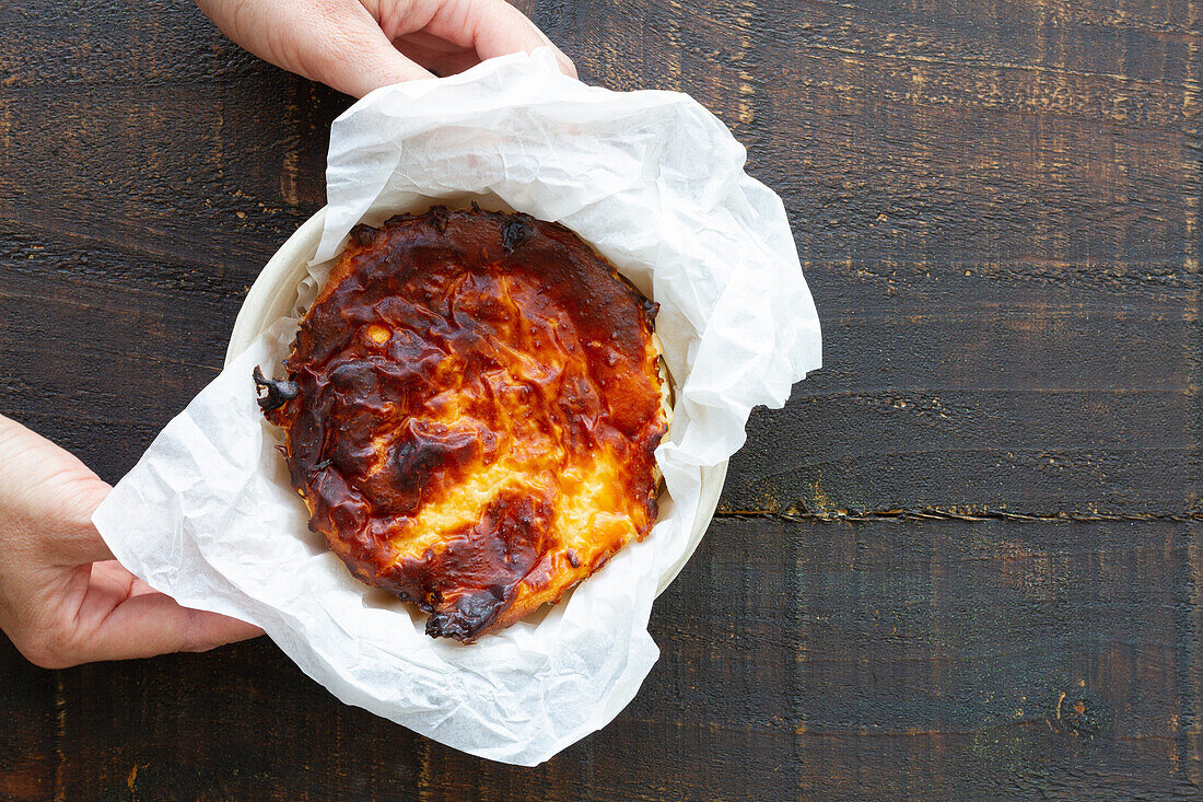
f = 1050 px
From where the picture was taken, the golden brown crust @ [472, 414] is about 36.8 cm away.
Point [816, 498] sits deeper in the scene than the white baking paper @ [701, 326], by 6.7 cm.
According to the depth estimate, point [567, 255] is 36.9 cm from the camera.
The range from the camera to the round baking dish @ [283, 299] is 36.6 cm.
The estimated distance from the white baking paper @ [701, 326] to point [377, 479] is 12.3 cm.
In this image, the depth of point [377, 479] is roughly 35.9 cm.
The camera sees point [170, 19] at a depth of 42.1 cm.
